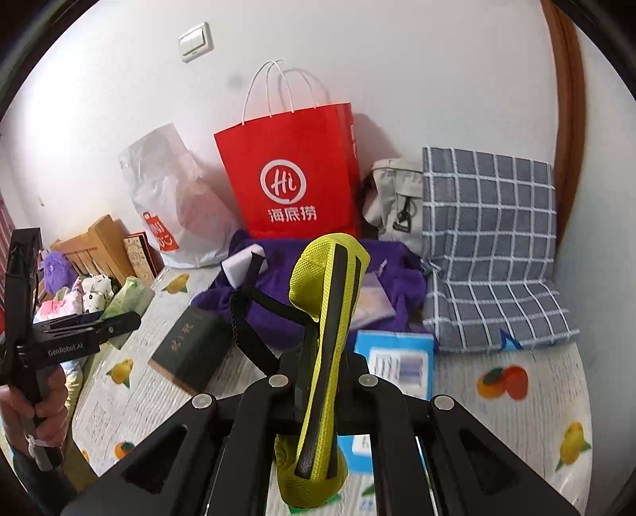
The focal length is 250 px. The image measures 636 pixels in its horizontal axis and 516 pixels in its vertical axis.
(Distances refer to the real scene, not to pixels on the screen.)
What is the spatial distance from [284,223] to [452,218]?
301 mm

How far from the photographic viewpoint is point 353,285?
9.6cm

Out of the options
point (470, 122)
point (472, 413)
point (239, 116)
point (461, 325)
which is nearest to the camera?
point (472, 413)

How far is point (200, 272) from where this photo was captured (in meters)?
0.51

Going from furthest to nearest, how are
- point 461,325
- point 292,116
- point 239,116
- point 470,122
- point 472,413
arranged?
point 239,116 → point 470,122 → point 292,116 → point 461,325 → point 472,413

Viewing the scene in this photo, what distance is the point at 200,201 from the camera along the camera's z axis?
434 mm

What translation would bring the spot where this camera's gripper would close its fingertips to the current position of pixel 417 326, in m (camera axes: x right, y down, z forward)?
(0.126, 0.040, 0.178)

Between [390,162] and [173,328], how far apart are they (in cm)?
42.9

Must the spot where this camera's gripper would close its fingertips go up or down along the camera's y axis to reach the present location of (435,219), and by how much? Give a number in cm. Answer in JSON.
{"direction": "up", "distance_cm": 10.8}

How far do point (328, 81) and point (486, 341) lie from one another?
0.51 metres

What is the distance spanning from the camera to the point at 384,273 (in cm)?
40.7

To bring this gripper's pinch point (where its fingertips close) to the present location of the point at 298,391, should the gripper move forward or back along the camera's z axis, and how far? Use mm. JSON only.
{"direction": "back", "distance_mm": 53}

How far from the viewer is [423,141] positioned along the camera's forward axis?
1.347 feet

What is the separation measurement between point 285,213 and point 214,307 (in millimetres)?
216

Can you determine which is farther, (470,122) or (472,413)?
(470,122)

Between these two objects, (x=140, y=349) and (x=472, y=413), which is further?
(x=140, y=349)

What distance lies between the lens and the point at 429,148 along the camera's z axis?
0.956ft

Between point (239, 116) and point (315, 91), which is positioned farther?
point (239, 116)

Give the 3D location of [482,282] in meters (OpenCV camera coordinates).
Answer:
(0.264, 0.020, 0.343)

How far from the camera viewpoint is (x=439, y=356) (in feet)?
0.93

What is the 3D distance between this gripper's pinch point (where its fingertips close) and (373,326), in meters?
0.20

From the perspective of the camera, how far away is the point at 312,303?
0.12 m

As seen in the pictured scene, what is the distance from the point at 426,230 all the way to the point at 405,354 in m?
0.18

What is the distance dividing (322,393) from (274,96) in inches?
20.60

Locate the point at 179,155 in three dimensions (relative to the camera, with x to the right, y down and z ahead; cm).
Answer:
(-26.5, -21.3, 36.2)

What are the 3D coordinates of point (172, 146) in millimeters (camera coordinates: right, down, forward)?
(-273, -225, 342)

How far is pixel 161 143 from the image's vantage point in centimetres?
32.1
